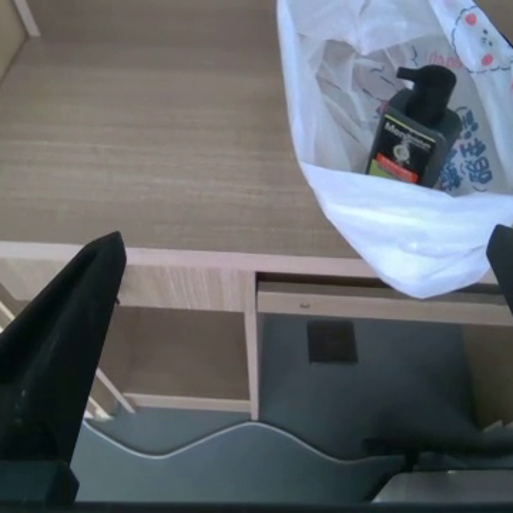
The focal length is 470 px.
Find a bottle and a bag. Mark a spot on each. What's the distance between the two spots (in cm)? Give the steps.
Bottle: pixel (418, 133), depth ≈ 39.0 cm
Bag: pixel (418, 228), depth ≈ 35.8 cm
Difference across the image ≈ 8.3 cm
Depth difference = 39.0 − 35.8 = 3.2 cm
Straight-line distance = √(difference across the image² + depth difference²) = √(8.3² + 3.2²) = 8.9 cm
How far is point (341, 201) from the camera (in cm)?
35.3
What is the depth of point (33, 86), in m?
0.548
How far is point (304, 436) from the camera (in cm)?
102.4
